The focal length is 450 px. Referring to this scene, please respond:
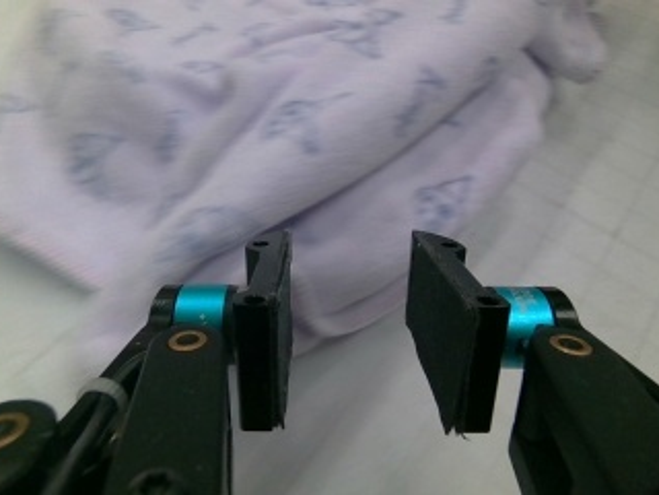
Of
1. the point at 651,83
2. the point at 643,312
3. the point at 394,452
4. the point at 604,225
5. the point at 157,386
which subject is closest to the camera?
the point at 157,386

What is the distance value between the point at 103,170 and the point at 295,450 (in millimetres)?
144

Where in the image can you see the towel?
[283, 155]

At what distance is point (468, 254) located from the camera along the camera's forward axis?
0.186 metres

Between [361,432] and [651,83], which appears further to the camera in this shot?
[651,83]

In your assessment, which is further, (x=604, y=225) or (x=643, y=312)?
(x=604, y=225)

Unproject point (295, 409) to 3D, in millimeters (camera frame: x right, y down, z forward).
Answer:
(-12, 54, 149)

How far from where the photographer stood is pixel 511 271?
0.183m

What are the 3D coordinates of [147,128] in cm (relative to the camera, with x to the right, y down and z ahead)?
(-7.8, -5.0, 18.6)

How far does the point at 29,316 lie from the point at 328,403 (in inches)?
4.49

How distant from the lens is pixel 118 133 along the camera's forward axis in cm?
19.1

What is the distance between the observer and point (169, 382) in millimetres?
62

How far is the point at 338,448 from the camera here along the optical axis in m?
0.144

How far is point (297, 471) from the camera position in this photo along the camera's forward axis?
0.140m

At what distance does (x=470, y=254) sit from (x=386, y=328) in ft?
0.162

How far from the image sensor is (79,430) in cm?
5.9

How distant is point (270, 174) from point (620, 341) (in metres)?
0.144

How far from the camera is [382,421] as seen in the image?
149mm
